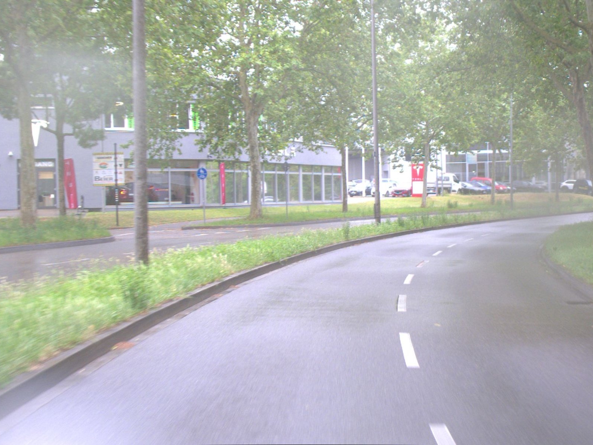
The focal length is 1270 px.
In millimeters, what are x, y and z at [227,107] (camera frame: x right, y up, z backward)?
(-3706, 6102, -68006)

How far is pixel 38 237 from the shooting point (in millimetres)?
35994

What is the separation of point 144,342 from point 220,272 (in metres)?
7.65

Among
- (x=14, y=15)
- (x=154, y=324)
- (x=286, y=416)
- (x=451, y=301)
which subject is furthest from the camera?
(x=14, y=15)

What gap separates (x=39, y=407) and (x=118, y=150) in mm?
67764

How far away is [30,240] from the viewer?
3567 centimetres

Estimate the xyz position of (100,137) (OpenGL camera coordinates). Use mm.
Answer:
(-9878, 4298, -64201)

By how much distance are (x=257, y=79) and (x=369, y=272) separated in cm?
3963

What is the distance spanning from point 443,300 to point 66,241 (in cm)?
2011

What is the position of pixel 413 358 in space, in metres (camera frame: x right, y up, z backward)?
(1.17, -1.35, -12.67)

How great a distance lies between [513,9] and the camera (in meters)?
38.0

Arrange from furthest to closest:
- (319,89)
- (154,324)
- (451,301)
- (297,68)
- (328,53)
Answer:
1. (319,89)
2. (328,53)
3. (297,68)
4. (451,301)
5. (154,324)

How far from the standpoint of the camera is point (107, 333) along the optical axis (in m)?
12.8

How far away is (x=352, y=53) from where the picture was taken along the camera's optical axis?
63924mm

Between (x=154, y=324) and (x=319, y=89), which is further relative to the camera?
(x=319, y=89)

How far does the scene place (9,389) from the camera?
9101mm

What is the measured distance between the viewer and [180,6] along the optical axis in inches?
1692

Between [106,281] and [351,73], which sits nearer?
[106,281]

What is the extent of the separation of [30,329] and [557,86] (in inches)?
1831

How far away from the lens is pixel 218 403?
9794 millimetres

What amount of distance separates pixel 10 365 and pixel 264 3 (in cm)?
5036

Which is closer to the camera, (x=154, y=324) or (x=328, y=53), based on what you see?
(x=154, y=324)

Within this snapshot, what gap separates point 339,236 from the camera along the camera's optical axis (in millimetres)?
40629
